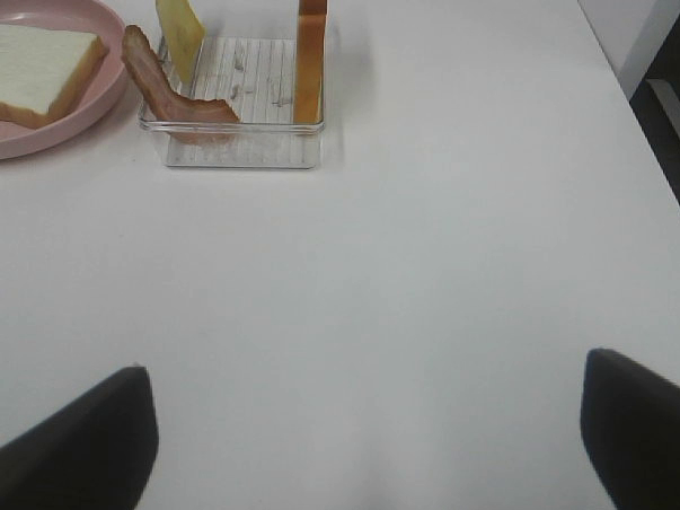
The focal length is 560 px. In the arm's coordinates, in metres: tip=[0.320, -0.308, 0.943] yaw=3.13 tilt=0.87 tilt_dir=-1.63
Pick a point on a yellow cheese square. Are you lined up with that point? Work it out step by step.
Yellow cheese square: pixel (182, 27)
Spot straight below the gripper: (327, 499)
Offset right in the image ≈ -0.131 m
Offset up in the image ≈ 0.367 m
Image right, in the arm's axes = (cos(yaw), sin(yaw)) = (cos(3.13), sin(3.13)) = (-1.000, 0.012)
Image up, in the arm's axes = (-sin(yaw), cos(yaw)) = (-0.012, -1.000)
Move = offset right × image right + offset up × image up = -0.131 × (-1.000, 0.012) + 0.367 × (-0.012, -1.000) = (0.127, -0.369) m
Target = tip + move = (0.320, -0.308) + (0.127, -0.369) = (0.447, -0.677) m
Length of the move = √(0.127² + (-0.369)²) = 0.390 m
Lined up (within 0.02 m)? 0.390 ≥ 0.02, so no
